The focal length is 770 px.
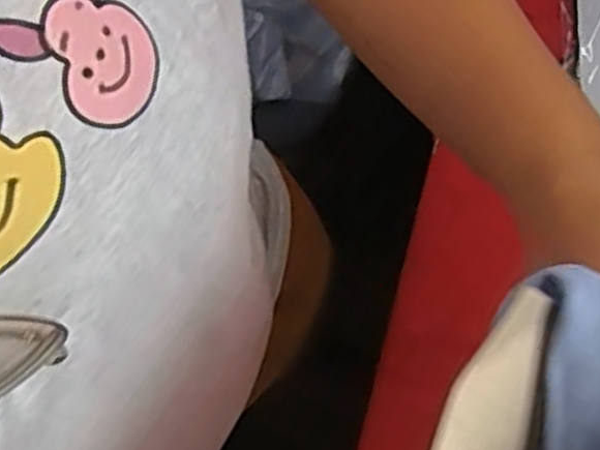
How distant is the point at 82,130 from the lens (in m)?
0.24

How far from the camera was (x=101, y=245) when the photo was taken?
26.1 centimetres

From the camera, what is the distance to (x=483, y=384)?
0.628 feet

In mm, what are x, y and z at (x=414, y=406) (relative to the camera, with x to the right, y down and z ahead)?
(81, 122, 541)

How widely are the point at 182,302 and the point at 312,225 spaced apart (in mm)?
406

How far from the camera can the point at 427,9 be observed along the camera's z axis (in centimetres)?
31.6

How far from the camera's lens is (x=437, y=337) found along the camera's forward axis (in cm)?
55.4

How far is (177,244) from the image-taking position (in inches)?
11.31

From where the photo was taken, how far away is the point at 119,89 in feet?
0.80

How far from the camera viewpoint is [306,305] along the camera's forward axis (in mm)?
720

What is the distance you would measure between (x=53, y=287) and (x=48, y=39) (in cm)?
7.5

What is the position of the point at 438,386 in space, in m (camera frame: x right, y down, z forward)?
(0.097, 0.110, 0.542)

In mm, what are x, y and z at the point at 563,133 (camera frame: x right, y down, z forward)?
(95, -32, 265)

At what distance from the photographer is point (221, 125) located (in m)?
0.28
